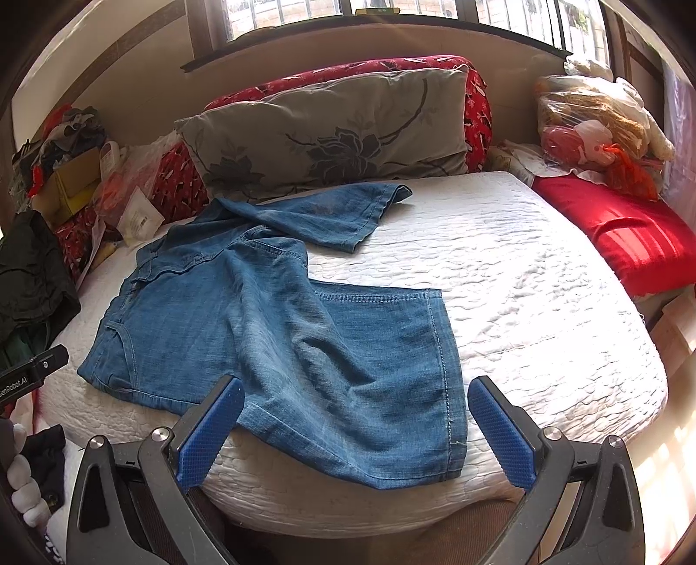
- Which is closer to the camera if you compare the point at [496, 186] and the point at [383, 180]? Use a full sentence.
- Between the point at [496, 186] and the point at [383, 180], the one that comes first in depth is the point at [496, 186].
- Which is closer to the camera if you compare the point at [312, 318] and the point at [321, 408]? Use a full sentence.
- Between the point at [312, 318] and the point at [321, 408], the one that comes first in depth is the point at [321, 408].
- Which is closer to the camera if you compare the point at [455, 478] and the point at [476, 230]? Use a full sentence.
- Between the point at [455, 478] and the point at [476, 230], the one that comes first in depth is the point at [455, 478].
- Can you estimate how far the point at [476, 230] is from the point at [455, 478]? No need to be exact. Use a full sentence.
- A straight line from the point at [455, 478] to the point at [476, 230] would be 331mm long.
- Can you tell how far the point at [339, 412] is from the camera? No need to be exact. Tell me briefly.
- The depth at the point at [339, 412] is 203mm.
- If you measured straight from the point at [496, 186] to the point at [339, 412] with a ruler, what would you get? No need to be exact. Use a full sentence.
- The point at [496, 186] and the point at [339, 412] sit about 528mm from each other.
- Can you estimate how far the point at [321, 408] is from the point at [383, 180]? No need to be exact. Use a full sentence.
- A straight line from the point at [383, 180] to the point at [321, 408] would be 512mm long.
